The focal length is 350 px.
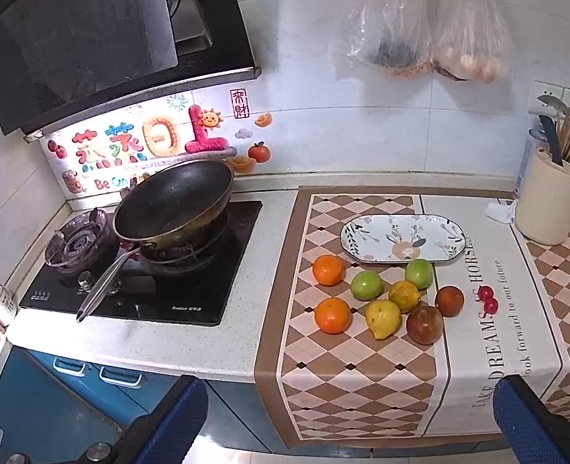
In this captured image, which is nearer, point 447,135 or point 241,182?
point 447,135

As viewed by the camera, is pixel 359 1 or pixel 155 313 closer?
pixel 359 1

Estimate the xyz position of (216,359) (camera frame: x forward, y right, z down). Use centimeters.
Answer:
(59.4, -13.1, 22.6)

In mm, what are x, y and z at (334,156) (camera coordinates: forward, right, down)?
(911, 126, -202)

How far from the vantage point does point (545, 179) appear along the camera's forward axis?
0.599 meters

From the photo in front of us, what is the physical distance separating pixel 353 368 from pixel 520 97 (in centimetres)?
75.6

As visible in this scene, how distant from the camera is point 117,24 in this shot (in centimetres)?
51.2

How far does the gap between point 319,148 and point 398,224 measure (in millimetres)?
295

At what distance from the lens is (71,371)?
29.02 inches

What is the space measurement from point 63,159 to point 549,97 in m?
1.457

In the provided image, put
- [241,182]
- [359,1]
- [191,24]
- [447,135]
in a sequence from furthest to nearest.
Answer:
1. [241,182]
2. [447,135]
3. [191,24]
4. [359,1]

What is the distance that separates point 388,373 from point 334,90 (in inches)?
25.25

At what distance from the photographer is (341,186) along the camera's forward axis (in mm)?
955

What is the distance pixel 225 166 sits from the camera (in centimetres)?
82.9

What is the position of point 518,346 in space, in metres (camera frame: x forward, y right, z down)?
(0.493, 0.411, 0.198)

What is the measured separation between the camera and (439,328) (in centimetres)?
52.8

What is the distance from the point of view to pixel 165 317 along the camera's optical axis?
688mm

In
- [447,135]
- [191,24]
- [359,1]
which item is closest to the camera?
[359,1]

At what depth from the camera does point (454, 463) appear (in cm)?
93.6

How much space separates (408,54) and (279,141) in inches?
16.21

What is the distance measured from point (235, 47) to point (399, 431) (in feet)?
2.945

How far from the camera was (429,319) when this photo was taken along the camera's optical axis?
526mm
